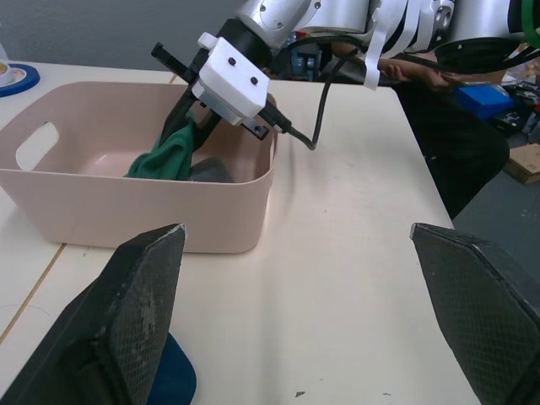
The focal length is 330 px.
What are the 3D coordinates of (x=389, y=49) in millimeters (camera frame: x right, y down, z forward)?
(104, -133, 288)

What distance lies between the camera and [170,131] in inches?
11.15

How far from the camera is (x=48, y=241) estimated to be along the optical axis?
0.30 m

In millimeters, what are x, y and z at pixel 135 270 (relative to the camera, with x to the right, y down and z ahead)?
(-27, 14, 65)

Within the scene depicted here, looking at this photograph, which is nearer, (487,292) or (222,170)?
(487,292)

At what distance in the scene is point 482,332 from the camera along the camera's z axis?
0.07m

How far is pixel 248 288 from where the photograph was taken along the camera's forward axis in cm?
28.1

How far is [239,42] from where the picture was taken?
0.832ft

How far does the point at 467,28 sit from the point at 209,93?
231mm

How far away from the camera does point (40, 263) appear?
11.29 inches

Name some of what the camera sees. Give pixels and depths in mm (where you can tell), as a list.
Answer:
- container (127, 203)
- green socks (164, 155): 282 mm

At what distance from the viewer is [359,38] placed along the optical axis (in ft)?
0.92

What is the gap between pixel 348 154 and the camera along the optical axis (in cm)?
43.1

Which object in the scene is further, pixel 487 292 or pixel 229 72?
pixel 229 72

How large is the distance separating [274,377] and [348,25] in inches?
10.85

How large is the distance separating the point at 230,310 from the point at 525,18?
332 millimetres

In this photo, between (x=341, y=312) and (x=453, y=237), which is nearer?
(x=453, y=237)
